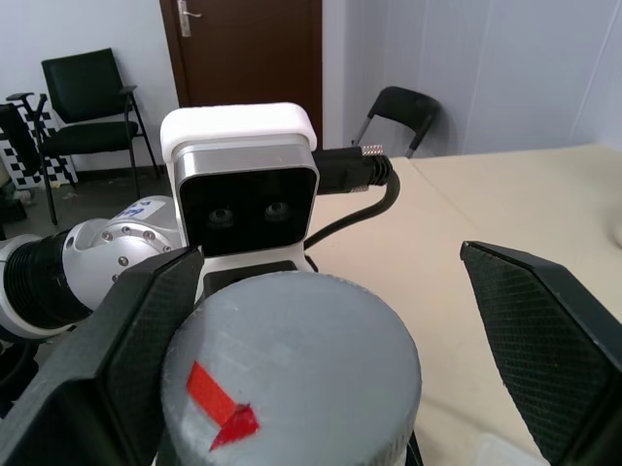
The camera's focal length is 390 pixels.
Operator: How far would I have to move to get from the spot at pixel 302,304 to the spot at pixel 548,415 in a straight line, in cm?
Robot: 4.9cm
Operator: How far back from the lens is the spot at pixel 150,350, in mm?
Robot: 65mm
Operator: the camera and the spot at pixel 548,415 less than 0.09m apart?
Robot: yep
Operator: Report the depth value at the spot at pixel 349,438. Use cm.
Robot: 6.1cm
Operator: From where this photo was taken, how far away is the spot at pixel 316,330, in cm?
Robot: 7.6cm
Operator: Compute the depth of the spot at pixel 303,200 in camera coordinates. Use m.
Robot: 0.128m
